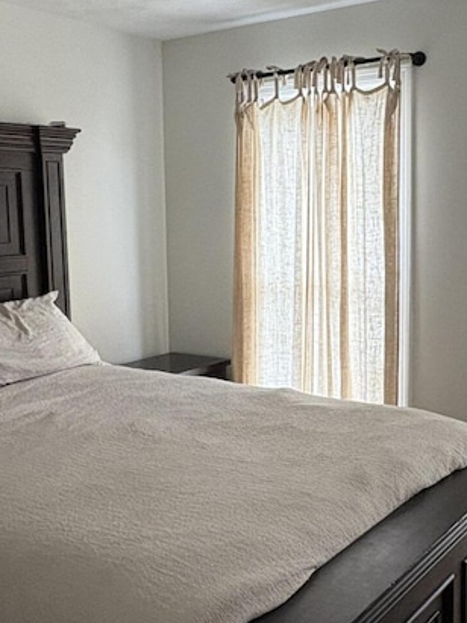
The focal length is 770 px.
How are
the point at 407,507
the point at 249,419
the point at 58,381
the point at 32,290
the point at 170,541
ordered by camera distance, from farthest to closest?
1. the point at 32,290
2. the point at 58,381
3. the point at 249,419
4. the point at 407,507
5. the point at 170,541

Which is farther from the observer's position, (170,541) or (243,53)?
(243,53)

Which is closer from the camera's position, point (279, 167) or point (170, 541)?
point (170, 541)

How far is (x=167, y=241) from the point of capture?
4703 millimetres

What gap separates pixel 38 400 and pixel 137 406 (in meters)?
0.39

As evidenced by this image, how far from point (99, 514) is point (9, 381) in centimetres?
151

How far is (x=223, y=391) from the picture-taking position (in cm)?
307

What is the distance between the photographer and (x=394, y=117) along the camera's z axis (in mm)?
3591

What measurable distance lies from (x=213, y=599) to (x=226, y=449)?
34.2 inches

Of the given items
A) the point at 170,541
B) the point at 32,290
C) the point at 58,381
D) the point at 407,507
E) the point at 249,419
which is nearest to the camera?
the point at 170,541

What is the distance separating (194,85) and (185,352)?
61.7 inches

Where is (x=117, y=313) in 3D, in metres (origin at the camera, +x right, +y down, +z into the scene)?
(-0.65, 0.01, 4.44)

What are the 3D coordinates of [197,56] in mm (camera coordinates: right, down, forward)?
(-200, -1453, 4392)

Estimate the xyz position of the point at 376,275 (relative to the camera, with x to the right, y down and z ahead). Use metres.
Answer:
(0.70, -0.18, 3.73)

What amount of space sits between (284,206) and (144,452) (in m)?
2.05

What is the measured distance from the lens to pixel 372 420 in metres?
2.57

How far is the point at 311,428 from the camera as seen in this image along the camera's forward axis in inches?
99.0

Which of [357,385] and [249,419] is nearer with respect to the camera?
[249,419]

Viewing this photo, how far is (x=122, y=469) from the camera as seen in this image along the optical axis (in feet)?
7.18

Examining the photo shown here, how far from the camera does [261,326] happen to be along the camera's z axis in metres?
4.21

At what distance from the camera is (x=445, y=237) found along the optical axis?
3.58 meters

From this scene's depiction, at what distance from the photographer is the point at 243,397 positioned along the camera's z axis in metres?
2.95

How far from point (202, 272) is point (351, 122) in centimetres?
131
